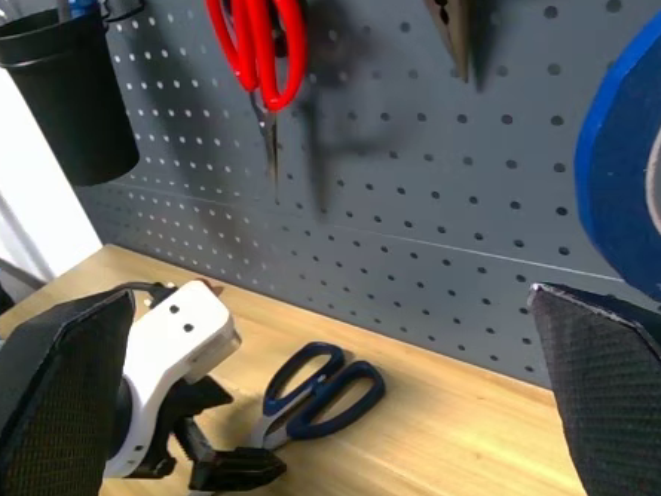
What's the camera's distance to the point at (293,152)? Roughly is fine. Reply in plain English.
=> The point at (293,152) has a depth from the camera of 41 centimeters.
Say how far the point at (651,333) is from the point at (620,181). Roughly is fine. Reply in plain English.
=> The segment joining the point at (651,333) and the point at (620,181) has a length of 12 centimeters.
What distance separates the point at (554,369) from the camera? Roughly is fine. Reply in plain English.
=> The point at (554,369) lies at roughly 10 centimeters from the camera.
what depth is the point at (651,333) at
Roughly is fine. Reply in plain English.
=> From the lens, the point at (651,333) is about 8 centimeters away.
How far from the camera would you say the point at (620,181) is? Roughly is fine. Reply in plain English.
=> The depth of the point at (620,181) is 18 centimeters.
Farther one, the point at (317,67) or the point at (288,204)? Reply in plain English.
=> Checking the point at (317,67) against the point at (288,204), the farther from the camera turns out to be the point at (288,204).
Q: distance between the point at (288,204) and the point at (317,67)? Roughly is fine. Reply in plain English.
=> The point at (317,67) lies at a distance from the point at (288,204) of about 13 centimeters.
